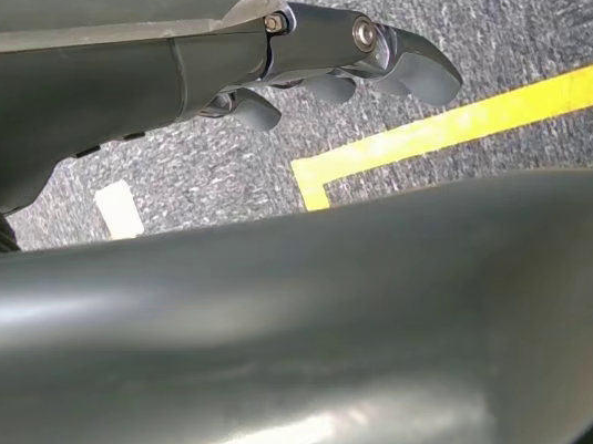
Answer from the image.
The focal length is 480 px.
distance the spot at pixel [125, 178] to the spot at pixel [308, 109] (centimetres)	44.9
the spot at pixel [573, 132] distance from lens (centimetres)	55.6
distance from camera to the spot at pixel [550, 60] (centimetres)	54.7
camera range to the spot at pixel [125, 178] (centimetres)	98.5
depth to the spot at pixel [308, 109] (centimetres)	73.5
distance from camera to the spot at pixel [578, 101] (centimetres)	54.4
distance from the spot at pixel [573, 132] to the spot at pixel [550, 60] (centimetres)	9.2
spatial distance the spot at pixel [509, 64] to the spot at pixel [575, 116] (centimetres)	10.3
